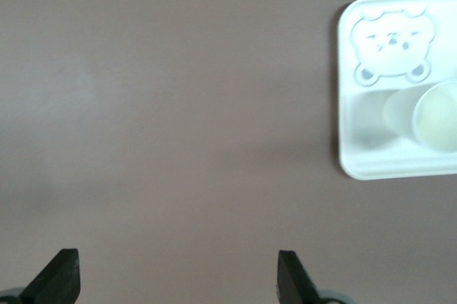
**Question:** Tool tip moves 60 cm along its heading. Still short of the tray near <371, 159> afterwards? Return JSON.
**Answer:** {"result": false}

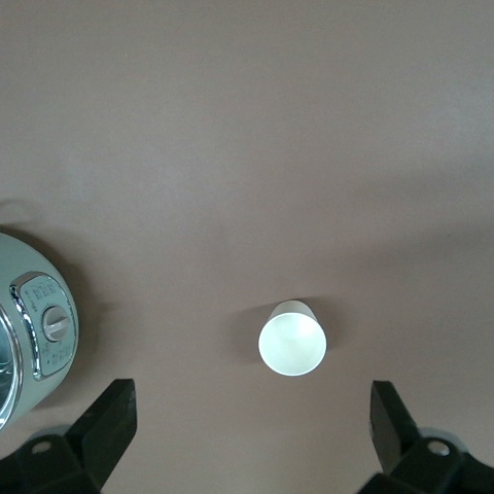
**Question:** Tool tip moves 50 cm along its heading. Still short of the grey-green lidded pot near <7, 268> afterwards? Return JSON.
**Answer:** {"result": false}

